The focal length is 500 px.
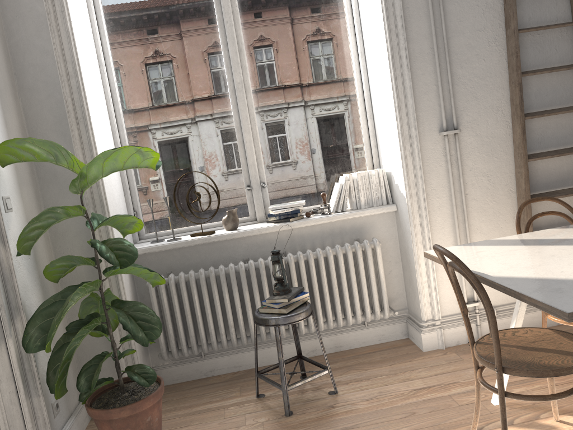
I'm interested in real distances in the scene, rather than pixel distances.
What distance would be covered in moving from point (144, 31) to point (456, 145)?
2.17 meters

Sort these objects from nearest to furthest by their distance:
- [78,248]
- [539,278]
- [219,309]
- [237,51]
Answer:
[539,278]
[78,248]
[219,309]
[237,51]

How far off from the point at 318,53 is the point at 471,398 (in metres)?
2.37

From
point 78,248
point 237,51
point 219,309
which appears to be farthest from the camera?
point 237,51

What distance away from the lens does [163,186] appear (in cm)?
342

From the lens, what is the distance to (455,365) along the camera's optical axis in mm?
2926

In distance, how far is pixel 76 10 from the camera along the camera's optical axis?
292 cm

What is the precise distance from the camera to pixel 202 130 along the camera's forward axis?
3.41 meters

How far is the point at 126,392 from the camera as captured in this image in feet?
8.51

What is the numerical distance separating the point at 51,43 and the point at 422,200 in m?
2.35

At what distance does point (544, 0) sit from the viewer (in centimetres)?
306

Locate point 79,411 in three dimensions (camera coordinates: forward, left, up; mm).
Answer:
(2828, 1182, -1093)

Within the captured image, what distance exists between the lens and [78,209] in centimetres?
241

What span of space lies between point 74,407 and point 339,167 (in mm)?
2265

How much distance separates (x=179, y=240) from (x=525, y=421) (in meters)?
2.17

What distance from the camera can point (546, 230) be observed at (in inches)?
100

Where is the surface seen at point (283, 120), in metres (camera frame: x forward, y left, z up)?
(3.47, 0.02, 0.69)

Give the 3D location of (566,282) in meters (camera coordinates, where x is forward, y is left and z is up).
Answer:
(1.71, -0.96, -0.22)

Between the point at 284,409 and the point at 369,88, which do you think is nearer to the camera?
the point at 284,409

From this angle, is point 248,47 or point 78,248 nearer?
point 78,248

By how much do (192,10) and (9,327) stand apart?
2268mm

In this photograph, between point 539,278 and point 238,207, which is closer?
point 539,278

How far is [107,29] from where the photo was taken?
10.8 ft
